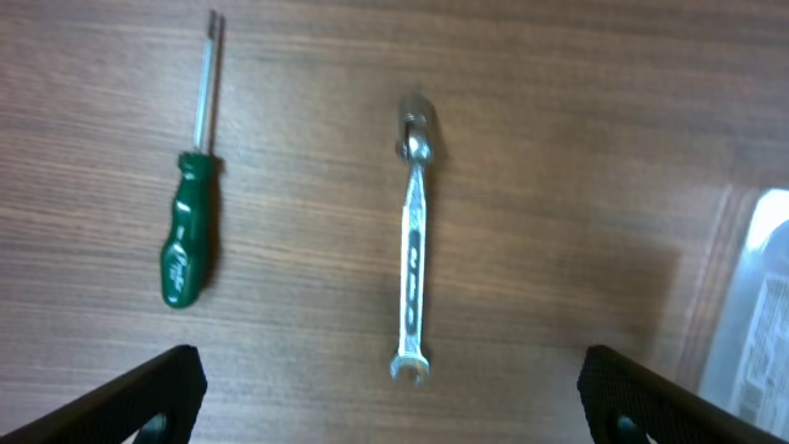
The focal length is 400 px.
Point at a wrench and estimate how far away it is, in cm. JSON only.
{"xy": [414, 143], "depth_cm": 16.9}
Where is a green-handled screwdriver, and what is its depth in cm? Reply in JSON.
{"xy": [185, 250], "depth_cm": 18.2}
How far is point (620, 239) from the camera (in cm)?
20.6
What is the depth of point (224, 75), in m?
0.189
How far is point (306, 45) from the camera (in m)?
0.188
